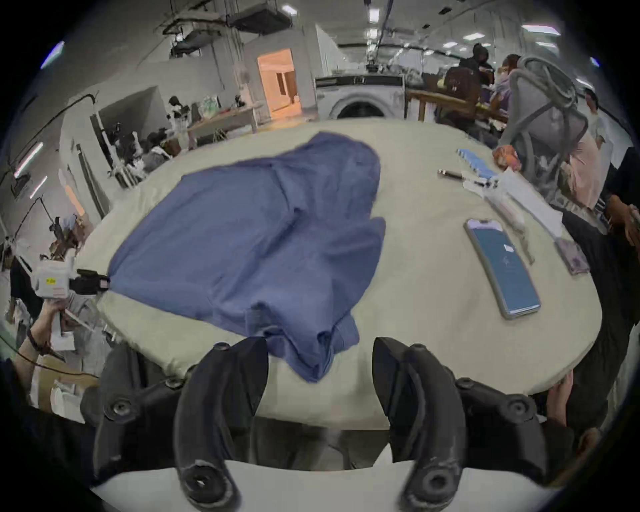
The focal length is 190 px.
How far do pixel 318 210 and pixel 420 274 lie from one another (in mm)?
157

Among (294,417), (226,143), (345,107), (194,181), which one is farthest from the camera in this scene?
(345,107)

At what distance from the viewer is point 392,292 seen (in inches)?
7.06

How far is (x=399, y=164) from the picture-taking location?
36.0 centimetres

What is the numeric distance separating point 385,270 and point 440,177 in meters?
0.269

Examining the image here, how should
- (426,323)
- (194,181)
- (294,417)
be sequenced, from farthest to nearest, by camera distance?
1. (194,181)
2. (426,323)
3. (294,417)

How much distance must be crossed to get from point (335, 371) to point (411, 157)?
1.518ft

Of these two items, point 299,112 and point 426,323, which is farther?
point 299,112

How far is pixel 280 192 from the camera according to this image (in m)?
0.313

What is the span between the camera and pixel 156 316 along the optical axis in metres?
0.193

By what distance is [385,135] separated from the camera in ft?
1.763

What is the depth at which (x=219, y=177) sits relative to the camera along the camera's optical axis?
0.429m

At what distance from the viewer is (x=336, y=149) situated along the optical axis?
15.33 inches

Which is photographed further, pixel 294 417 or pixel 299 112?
pixel 299 112

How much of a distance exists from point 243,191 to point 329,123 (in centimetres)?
69.3

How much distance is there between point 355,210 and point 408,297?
0.138 m

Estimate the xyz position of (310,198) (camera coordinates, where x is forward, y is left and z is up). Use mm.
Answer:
(278, 15, 87)

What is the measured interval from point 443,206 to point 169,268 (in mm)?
444

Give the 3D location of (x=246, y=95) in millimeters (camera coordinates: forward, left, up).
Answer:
(4049, 2211, 4810)

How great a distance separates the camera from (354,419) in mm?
113

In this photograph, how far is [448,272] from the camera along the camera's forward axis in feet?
0.593

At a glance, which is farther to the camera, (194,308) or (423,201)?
(423,201)

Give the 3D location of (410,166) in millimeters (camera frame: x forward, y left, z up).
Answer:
(349, -195, 193)
